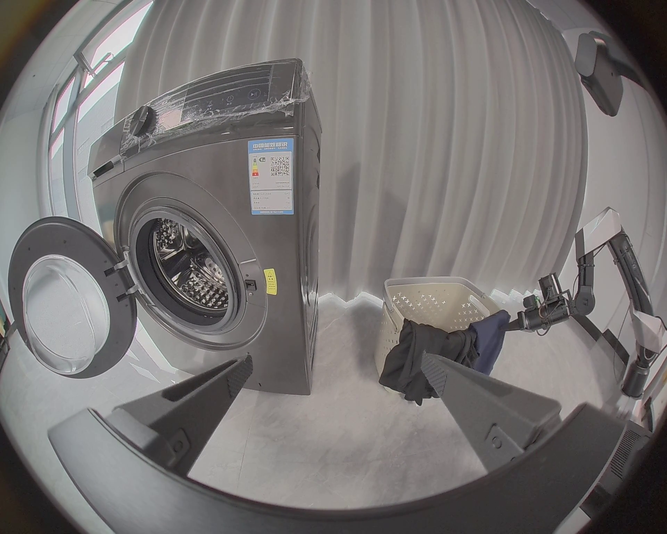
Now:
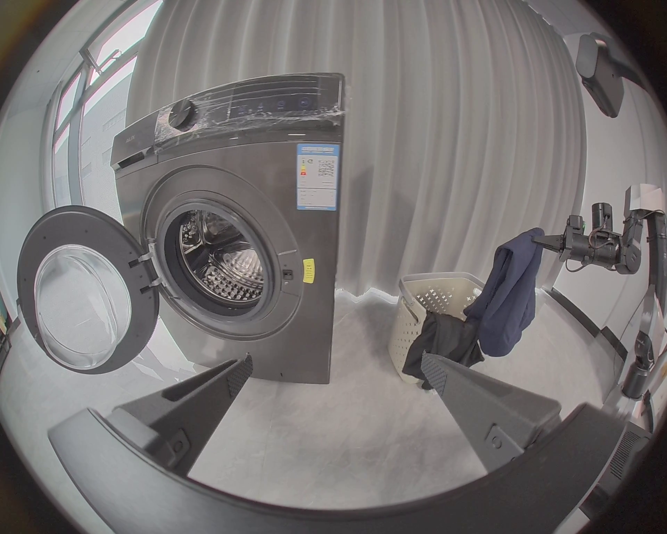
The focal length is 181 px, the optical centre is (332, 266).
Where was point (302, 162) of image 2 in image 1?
[253, 161]
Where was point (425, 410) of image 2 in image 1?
[412, 424]
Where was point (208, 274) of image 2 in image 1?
[190, 279]
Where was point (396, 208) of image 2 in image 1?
[386, 208]
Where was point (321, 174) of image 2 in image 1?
[274, 173]
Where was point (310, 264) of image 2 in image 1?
[271, 274]
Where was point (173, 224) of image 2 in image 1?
[142, 232]
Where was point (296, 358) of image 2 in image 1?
[272, 369]
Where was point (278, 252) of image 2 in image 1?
[238, 261]
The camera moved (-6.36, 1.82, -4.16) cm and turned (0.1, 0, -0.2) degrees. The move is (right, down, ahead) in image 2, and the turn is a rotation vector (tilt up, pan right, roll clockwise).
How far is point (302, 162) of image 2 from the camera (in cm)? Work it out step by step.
In image 1: (253, 161)
Lens distortion: too large to triangulate
Depth by eye ~ 26.7 cm
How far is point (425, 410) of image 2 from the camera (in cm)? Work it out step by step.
In image 1: (412, 424)
Lens distortion: too large to triangulate
Depth by eye ~ 48.3 cm
